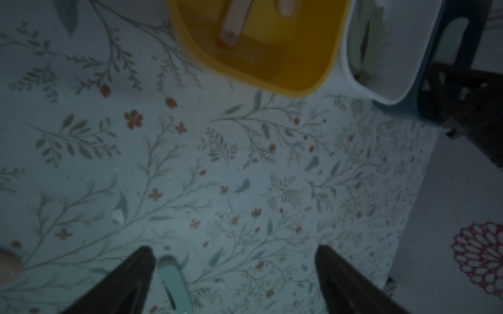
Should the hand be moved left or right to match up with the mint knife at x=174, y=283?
left
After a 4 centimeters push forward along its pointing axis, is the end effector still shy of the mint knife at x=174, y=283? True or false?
true
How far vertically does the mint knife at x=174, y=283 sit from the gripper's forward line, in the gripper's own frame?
15.3 centimeters down
